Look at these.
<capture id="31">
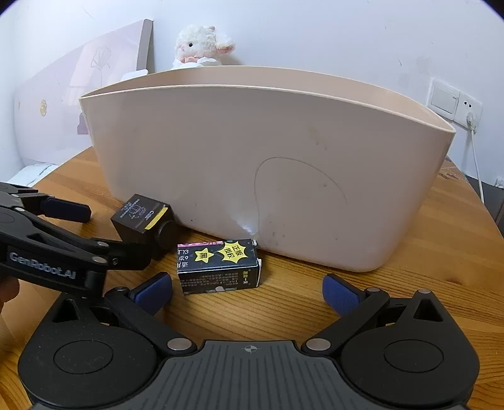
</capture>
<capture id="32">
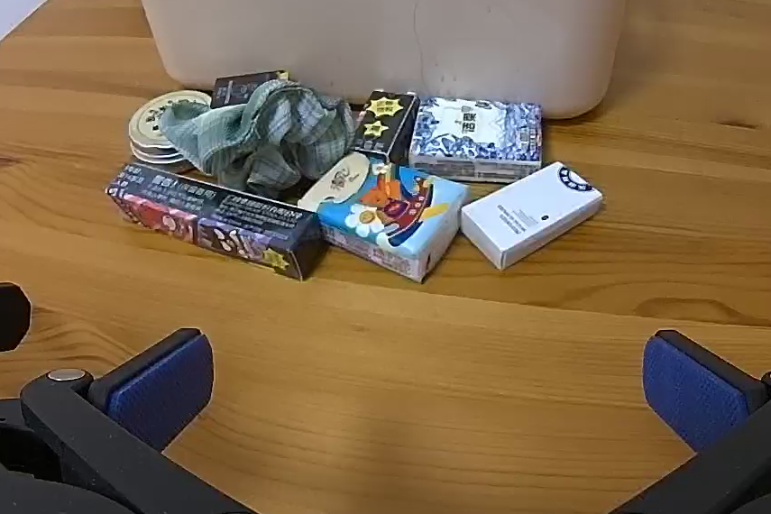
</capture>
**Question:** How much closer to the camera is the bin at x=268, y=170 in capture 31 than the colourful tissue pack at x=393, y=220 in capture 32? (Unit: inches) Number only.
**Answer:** 6.7

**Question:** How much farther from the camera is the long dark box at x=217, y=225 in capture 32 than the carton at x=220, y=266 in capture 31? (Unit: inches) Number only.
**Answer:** 5.8

